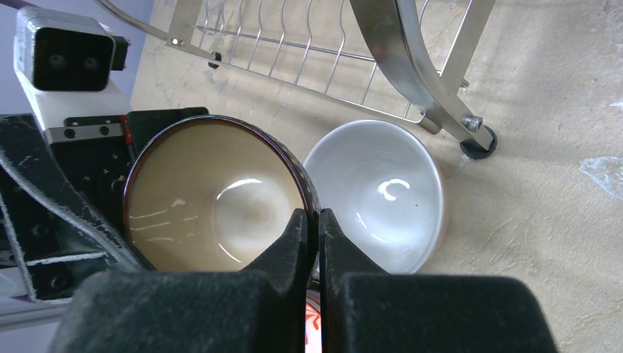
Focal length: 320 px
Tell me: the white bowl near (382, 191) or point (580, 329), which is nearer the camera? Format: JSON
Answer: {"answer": "point (580, 329)"}
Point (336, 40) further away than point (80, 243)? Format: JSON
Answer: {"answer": true}
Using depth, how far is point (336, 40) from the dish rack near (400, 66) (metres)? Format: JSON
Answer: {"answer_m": 0.226}
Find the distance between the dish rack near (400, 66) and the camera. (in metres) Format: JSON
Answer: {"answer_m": 0.119}
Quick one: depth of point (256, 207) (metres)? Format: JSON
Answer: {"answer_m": 0.175}
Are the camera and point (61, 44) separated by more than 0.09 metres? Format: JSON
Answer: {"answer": true}
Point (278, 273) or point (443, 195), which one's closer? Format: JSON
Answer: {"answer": "point (278, 273)"}
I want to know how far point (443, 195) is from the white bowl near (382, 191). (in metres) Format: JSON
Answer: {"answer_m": 0.091}
